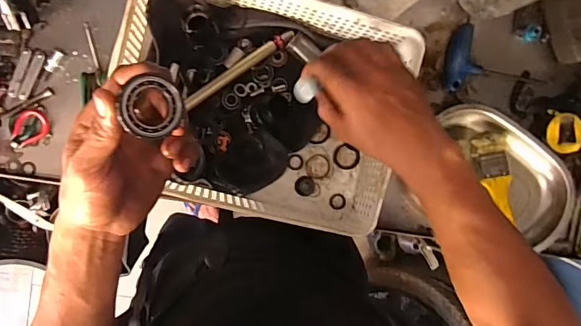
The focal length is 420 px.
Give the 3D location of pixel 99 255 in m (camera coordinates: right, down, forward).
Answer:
(-0.161, 0.078, 0.337)

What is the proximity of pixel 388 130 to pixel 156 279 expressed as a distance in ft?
1.067

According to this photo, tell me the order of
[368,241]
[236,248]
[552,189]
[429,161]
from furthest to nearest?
[368,241], [552,189], [236,248], [429,161]

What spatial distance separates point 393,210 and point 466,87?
192 mm

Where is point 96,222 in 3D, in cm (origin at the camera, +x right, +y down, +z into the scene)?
(-15.4, 4.7, 31.7)

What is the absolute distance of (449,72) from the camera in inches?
23.47

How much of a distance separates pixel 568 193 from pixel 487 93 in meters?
0.168

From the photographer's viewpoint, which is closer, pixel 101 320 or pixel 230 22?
pixel 101 320

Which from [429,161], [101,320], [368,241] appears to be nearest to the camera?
[101,320]

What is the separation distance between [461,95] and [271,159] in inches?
10.84

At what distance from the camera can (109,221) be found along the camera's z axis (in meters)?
0.324

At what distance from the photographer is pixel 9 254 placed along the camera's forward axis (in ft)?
1.901

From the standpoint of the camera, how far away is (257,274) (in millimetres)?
457

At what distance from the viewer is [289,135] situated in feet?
1.812

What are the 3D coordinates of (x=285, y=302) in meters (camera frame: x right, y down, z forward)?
(-0.007, 0.148, 0.441)

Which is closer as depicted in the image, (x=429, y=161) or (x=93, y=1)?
(x=429, y=161)

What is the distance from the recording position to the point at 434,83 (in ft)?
1.982

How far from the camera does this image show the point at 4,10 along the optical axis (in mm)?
320

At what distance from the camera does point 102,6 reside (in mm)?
528

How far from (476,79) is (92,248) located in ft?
1.746

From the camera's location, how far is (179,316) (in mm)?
405

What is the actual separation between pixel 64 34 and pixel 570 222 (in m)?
0.722

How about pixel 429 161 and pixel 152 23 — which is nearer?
pixel 429 161
